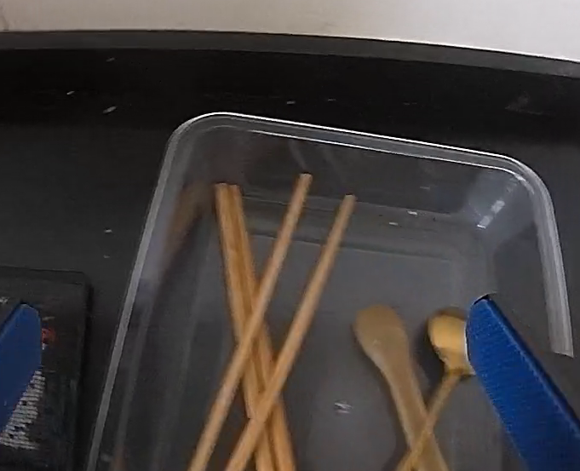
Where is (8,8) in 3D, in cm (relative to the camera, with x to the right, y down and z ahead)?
(-16.3, -12.9, 25.2)

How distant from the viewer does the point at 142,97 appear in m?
0.29

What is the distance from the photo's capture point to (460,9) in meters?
0.29

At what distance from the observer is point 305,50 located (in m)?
0.28

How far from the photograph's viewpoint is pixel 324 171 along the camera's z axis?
0.27 m

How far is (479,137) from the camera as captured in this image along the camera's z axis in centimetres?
30.8

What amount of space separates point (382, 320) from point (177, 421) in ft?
0.35

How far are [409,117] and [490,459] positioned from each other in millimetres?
201

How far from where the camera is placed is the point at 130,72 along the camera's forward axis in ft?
0.93

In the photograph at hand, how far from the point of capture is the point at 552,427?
7.9cm

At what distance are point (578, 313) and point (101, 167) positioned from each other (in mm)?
271

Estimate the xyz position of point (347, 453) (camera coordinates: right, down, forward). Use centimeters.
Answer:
(2.7, 9.9, 22.2)

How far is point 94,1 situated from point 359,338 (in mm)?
230

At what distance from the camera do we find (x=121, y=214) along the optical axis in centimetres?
25.7

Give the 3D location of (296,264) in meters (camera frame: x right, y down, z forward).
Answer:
(0.003, 0.014, 0.257)

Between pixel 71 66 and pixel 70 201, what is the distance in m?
0.08

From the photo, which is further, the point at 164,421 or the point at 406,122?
the point at 406,122

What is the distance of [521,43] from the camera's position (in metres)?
0.32

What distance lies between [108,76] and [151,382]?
17.6cm
